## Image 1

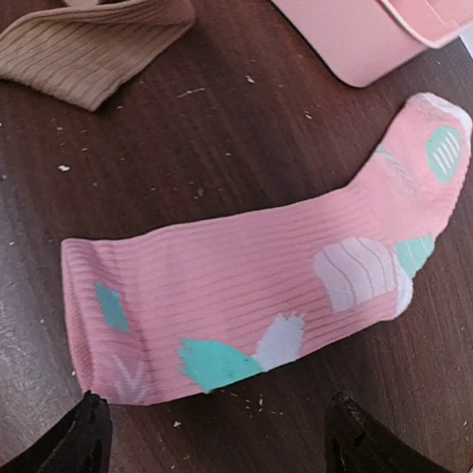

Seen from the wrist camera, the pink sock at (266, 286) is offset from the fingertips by 25 mm to the right.
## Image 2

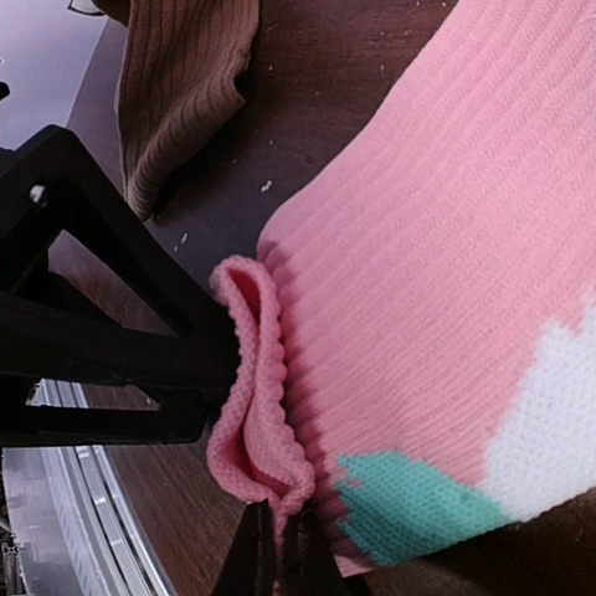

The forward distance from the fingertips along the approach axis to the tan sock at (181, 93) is 111 mm.
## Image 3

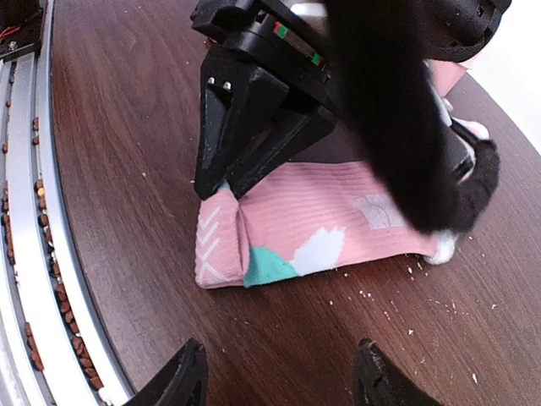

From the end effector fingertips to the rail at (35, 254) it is 151 mm.
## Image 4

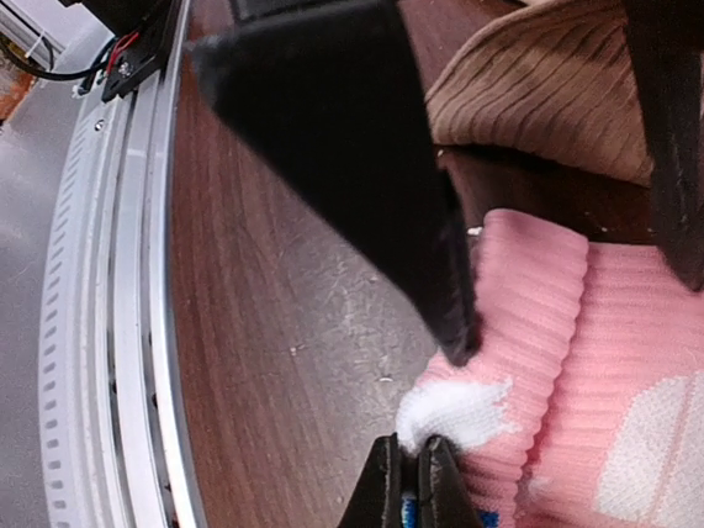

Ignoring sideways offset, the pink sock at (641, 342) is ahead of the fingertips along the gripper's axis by 10 mm.
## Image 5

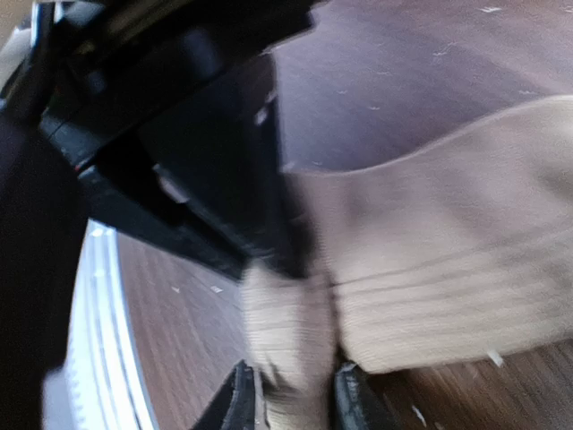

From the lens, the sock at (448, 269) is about 84 mm away.
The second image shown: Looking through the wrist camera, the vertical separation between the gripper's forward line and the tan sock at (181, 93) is 100 mm up.
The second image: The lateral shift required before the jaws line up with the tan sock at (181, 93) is 39 mm to the left.
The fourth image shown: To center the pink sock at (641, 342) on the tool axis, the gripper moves 59 mm to the right and 24 mm up.
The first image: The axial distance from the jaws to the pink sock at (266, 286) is 77 mm.
